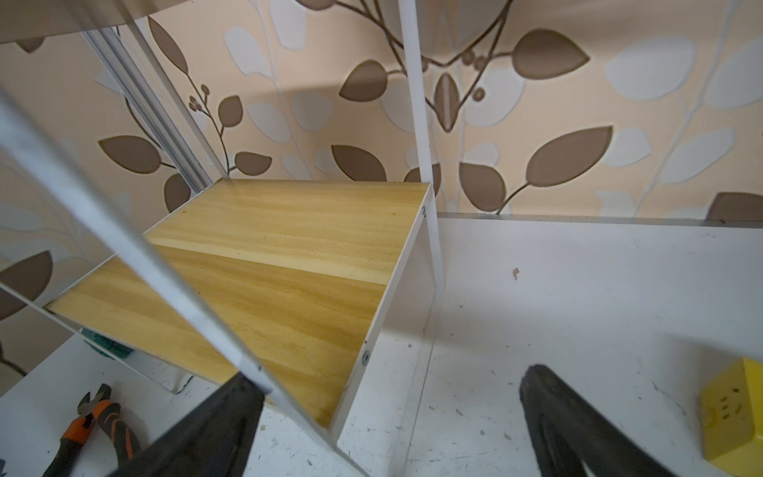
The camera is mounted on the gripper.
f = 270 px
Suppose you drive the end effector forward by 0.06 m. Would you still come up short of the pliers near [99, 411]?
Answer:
yes
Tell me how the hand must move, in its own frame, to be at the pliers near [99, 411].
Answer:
left: 338 mm, down: 224 mm, forward: 127 mm
